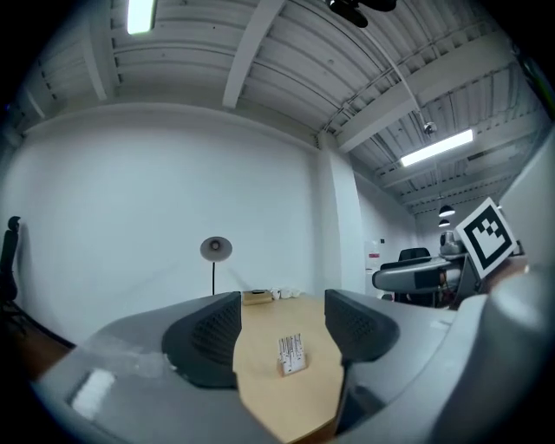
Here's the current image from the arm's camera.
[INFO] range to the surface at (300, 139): 1566 mm
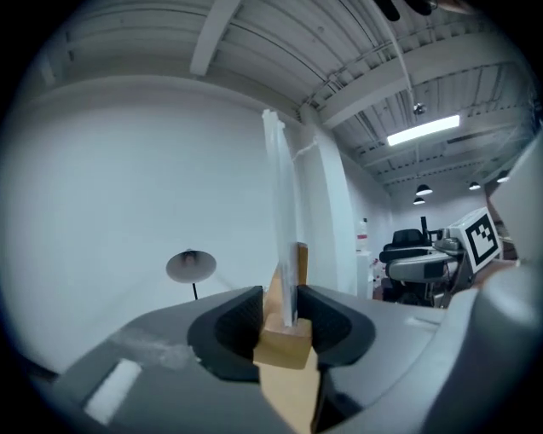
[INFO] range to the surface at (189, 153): 792 mm
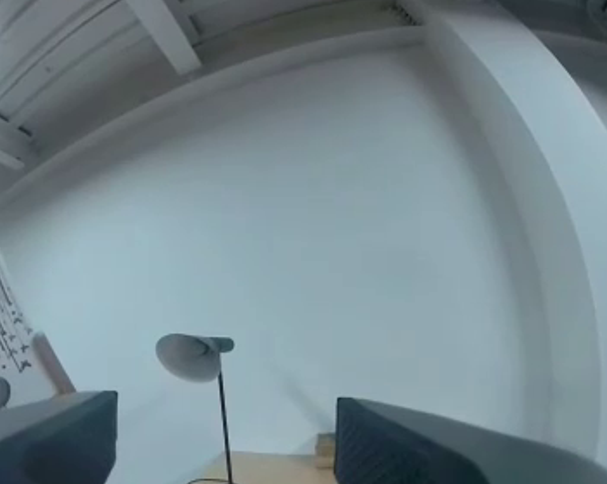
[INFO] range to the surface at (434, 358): 881 mm
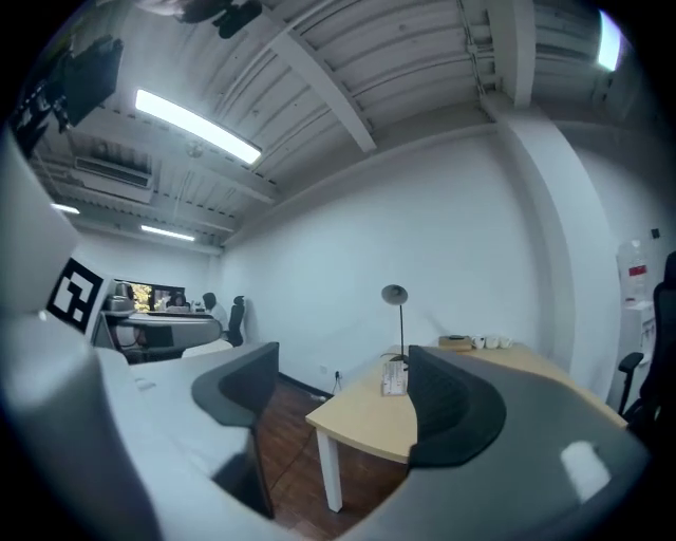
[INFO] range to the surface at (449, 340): 921 mm
